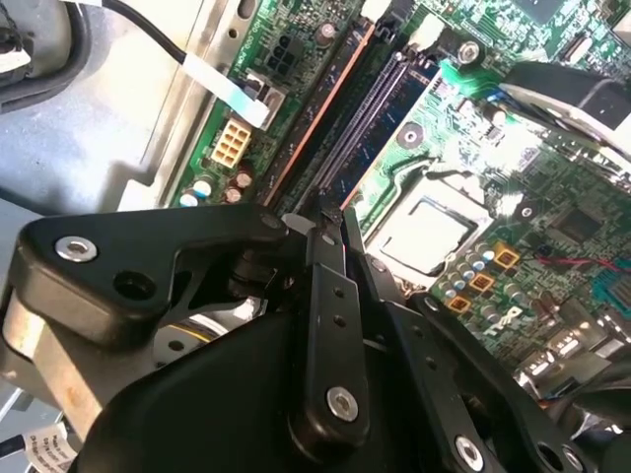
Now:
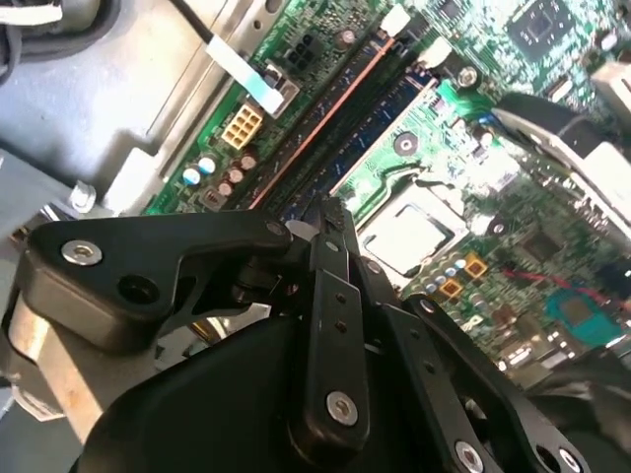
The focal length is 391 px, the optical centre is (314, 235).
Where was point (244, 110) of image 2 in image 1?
[230, 126]
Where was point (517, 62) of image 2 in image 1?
[523, 27]
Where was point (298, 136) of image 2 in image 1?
[290, 145]
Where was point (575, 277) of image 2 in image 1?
[623, 253]
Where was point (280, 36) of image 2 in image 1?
[257, 42]
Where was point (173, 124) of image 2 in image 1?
[165, 149]
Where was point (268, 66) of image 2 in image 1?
[249, 76]
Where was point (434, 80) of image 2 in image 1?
[431, 63]
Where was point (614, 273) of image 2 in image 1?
out of view
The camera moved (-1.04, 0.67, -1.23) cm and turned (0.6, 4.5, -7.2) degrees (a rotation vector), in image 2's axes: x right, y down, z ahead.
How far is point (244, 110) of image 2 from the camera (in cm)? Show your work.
Same point in image 1: (230, 126)
Lens distortion: small
Without the rotation = (230, 126) rotated by (-0.6, -4.5, 7.2) degrees = (212, 117)
Parallax in x = 212 - 244 = -32 px
Pixels from centre = 212 - 314 = -102 px
Depth = (focal length * move right - pixels from centre * move ahead) / parallax = (391 * (-1.04) - (-102) * (-1.23)) / (-32) = (-406.64 - 125.46) / (-32) = -532.1 / (-32) = 16.6 cm
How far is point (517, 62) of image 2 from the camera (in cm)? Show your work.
Same point in image 1: (523, 27)
Lens distortion: small
Without the rotation = (523, 27) rotated by (-0.6, -4.5, 7.2) degrees = (507, 65)
Parallax in x = 507 - 517 = -10 px
Pixels from centre = 507 - 314 = 193 px
Depth = (focal length * move right - pixels from centre * move ahead) / parallax = (391 * (-1.04) - 193 * (-1.23)) / (-10) = (-406.64 - (-237.39)) / (-10) = -169.25 / (-10) = 16.9 cm
